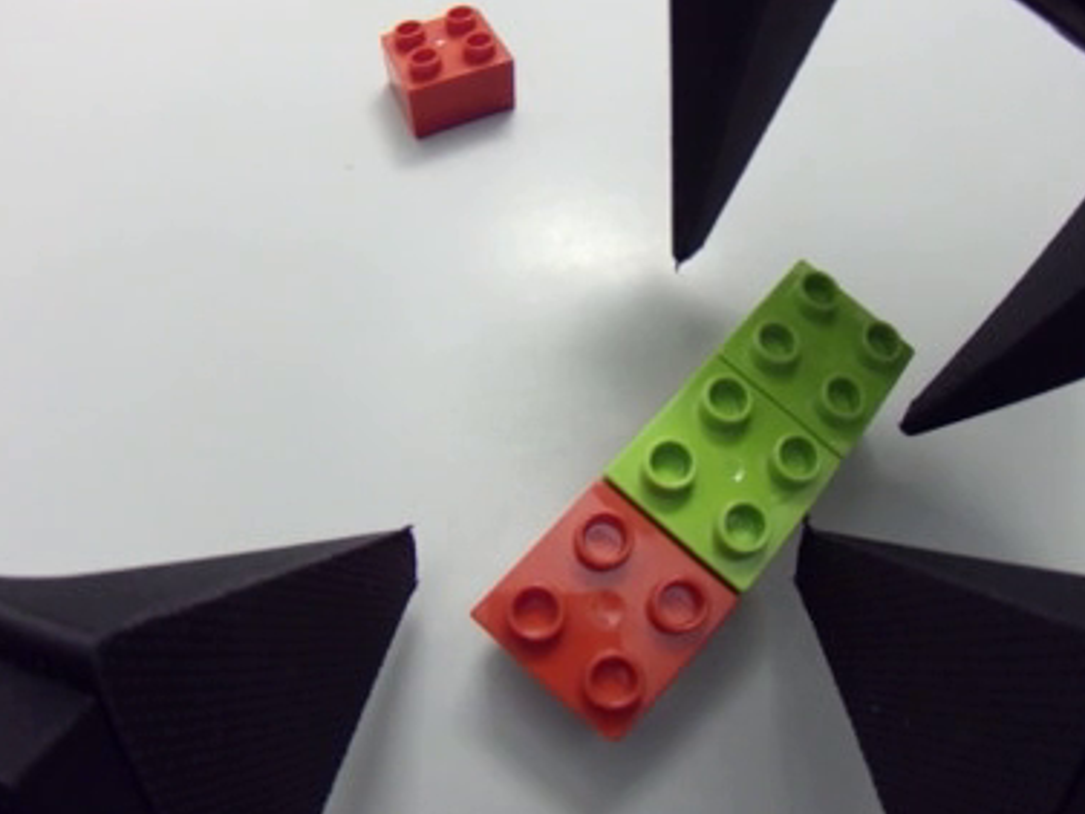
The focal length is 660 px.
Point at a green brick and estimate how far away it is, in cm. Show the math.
Pixel: (725, 469)
Opposite edges: (658, 413), (792, 527)
Span in pixels = √((792 - 658)² + (527 - 413)²) = 176 px
Real span ≈ 3.0 cm
Distance = focal length · real span / span in pixels = 660 · 3.0 / 176 = 11.2 cm
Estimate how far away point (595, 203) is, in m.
0.167
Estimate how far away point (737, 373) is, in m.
0.117
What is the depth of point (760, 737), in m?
0.116
